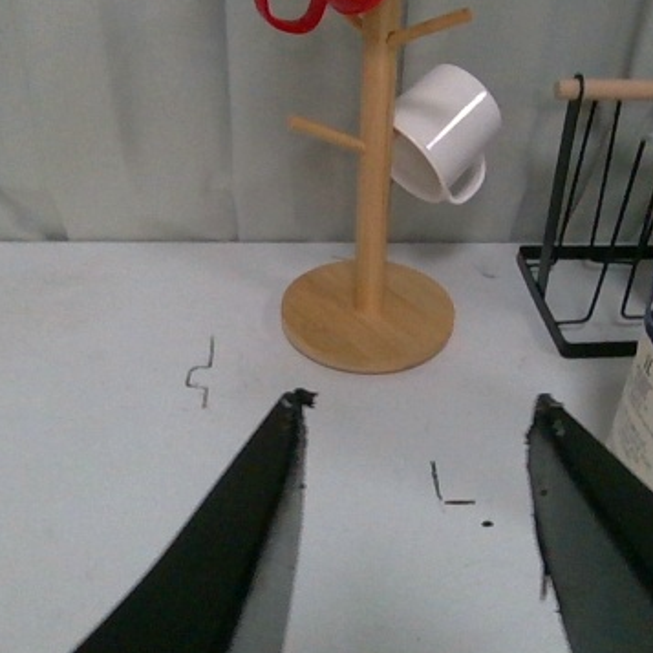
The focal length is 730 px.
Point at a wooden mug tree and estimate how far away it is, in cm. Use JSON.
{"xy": [366, 315], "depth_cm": 52.2}
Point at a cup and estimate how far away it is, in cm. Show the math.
Pixel: (449, 119)
Edges: (423, 198), (461, 70)
Span in the image = √((461 - 423)² + (198 - 70)²) = 134 px
Physical span ≈ 9.0 cm
Depth = focal length × physical span / span in the image = 730 × 9.0 / 134 = 49.0 cm
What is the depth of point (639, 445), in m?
0.362
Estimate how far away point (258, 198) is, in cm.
59.0
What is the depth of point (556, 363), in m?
0.503
